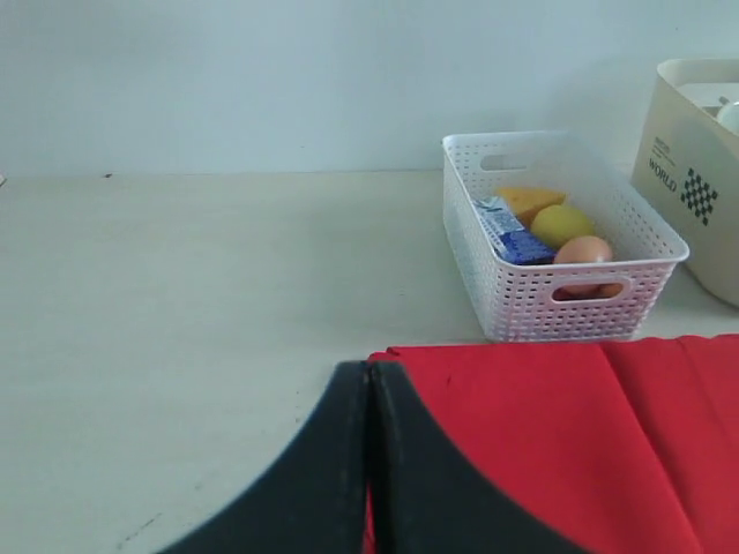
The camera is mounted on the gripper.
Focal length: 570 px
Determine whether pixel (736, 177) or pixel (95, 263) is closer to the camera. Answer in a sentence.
Comparing how far pixel (736, 177) and pixel (95, 263) are from the camera, the nearer is pixel (736, 177).
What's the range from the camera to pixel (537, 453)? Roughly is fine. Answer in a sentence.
As far as I can tell, pixel (537, 453) is 38cm from the camera.
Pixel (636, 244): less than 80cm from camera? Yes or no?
yes
